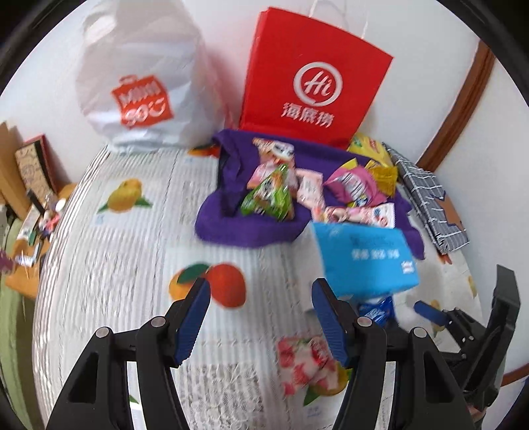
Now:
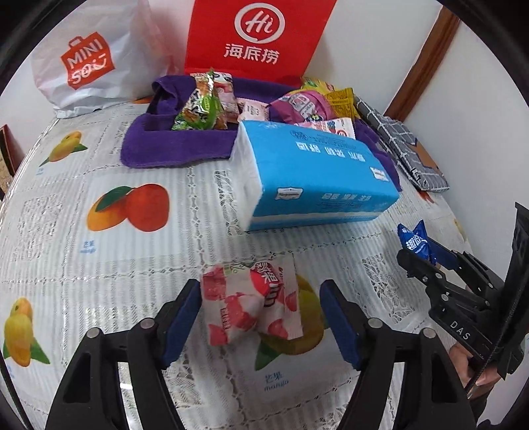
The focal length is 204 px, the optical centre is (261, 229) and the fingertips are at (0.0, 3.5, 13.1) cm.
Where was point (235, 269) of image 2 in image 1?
[301, 348]
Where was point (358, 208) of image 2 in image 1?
[387, 293]
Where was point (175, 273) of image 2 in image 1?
[253, 343]
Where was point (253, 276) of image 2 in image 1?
[312, 353]
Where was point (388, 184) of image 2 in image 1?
[412, 275]
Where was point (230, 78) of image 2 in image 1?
[292, 152]
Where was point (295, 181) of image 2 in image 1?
[348, 288]
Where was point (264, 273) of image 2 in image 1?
[319, 350]
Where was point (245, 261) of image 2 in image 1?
[303, 336]
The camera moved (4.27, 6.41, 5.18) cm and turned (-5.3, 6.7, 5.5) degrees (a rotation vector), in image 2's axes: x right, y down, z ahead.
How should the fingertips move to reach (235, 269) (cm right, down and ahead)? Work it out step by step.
Same point in image 1: (301, 348)
Lens distortion: too large to triangulate
Depth by eye ~ 12.1 cm
Right of the camera = (x - centre x) * depth / focal length = (235 - 261) * 12.1 / 204 = -1.5 cm
Down from the camera = (y - centre y) * depth / focal length = (269 - 229) * 12.1 / 204 = 2.4 cm
From the fingertips = (right, down, depth) - fingertips = (-1.5, 2.4, 12.1) - (0.0, 3.5, 13.1) = (-1.5, -1.1, -1.0) cm
Would closing now pinch that exact spot? maybe
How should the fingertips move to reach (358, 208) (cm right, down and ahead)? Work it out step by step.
Same point in image 1: (387, 293)
Lens distortion: too large to triangulate
Depth by eye ~ 17.4 cm
Right of the camera ~ 9.1 cm
Down from the camera ~ -2.0 cm
From the fingertips = (right, down, depth) - fingertips = (9.1, -2.0, 17.4) - (0.0, 3.5, 13.1) = (9.1, -5.5, 4.3) cm
Would closing now pinch that exact spot? no
